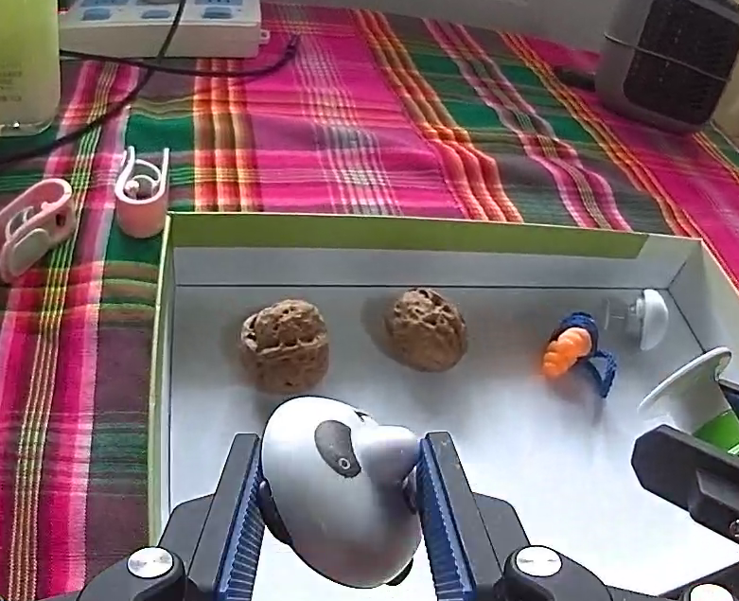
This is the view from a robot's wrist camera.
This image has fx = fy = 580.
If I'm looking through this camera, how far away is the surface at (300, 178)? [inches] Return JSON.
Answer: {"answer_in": 10.6}
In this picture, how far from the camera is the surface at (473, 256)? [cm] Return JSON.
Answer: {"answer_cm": 22.7}
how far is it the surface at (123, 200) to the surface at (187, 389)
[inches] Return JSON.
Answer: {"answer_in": 3.3}
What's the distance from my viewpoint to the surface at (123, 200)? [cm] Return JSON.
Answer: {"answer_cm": 21.2}
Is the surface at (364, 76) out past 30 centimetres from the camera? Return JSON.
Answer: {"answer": true}
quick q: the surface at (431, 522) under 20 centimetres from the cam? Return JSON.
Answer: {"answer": true}
